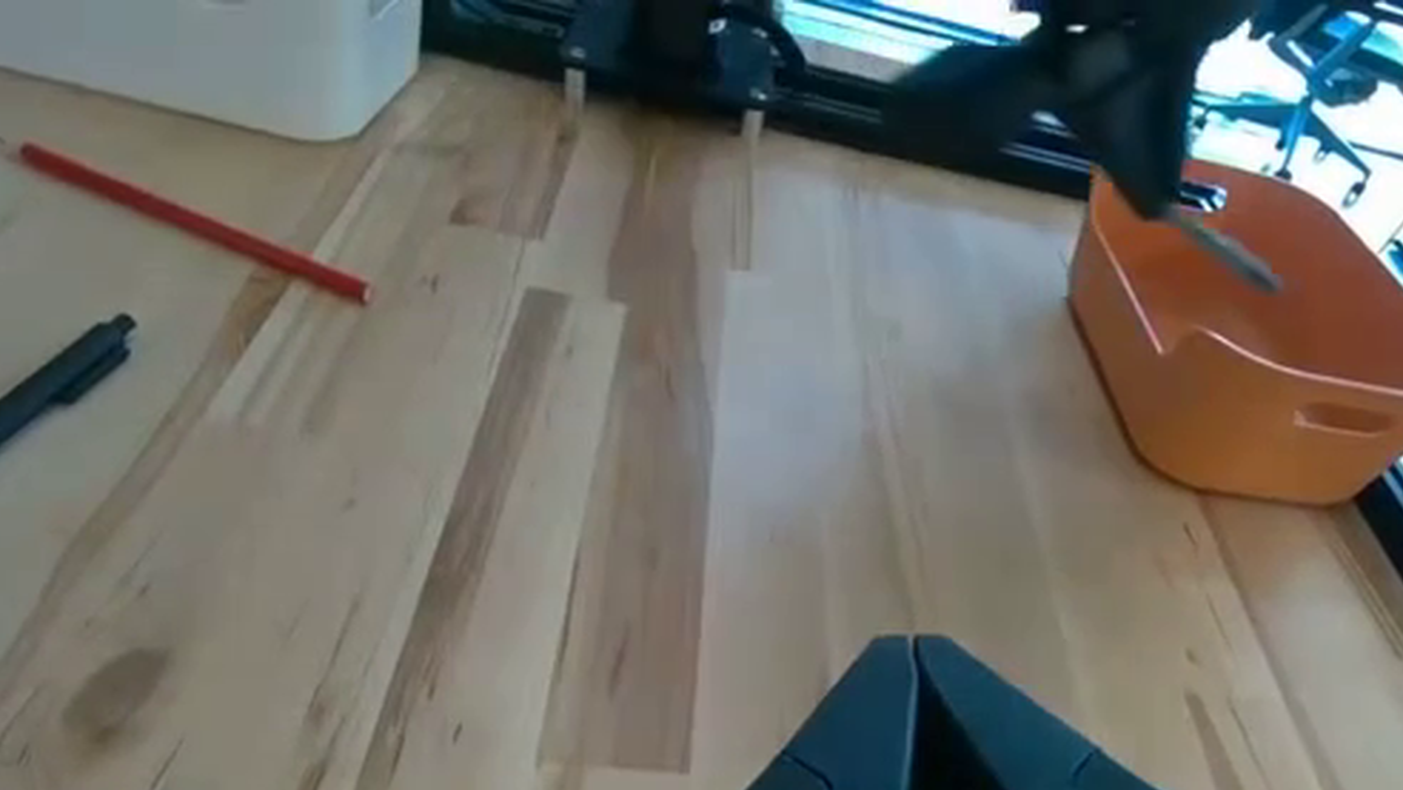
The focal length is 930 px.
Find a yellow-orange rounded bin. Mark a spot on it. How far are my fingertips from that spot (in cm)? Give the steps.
Where the fingertips would meet: pixel (922, 674), depth ≈ 10.9 cm
Yellow-orange rounded bin: pixel (1281, 386), depth ≈ 37.3 cm
Forward = object depth - fingertip depth = 37.3 - 10.9 = 26.4 cm
Right of the fingertips ≈ 17.1 cm
Down from the fingertips ≈ -7.1 cm
Total distance = √(forward² + right² + down²) = √(26.4² + 17.1² + (-7.1)²) = 32.2 cm
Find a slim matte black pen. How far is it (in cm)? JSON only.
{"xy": [95, 352], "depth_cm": 30.9}
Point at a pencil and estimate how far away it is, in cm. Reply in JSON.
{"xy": [58, 166], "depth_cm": 37.6}
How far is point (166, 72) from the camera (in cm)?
41.3
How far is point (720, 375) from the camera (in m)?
0.40
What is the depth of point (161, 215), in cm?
37.5
